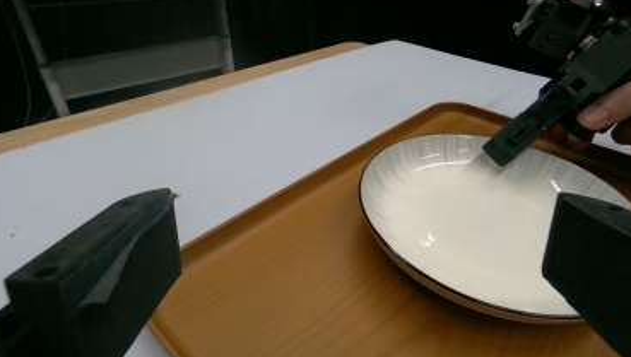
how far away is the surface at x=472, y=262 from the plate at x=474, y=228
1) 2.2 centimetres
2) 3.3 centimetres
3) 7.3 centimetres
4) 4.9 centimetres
2)
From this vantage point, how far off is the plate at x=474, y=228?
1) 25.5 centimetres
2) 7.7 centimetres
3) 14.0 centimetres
1)
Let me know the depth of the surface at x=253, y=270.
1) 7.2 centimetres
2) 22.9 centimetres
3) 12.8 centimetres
2)
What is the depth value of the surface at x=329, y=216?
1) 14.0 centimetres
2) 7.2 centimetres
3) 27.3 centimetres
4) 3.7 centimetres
3)
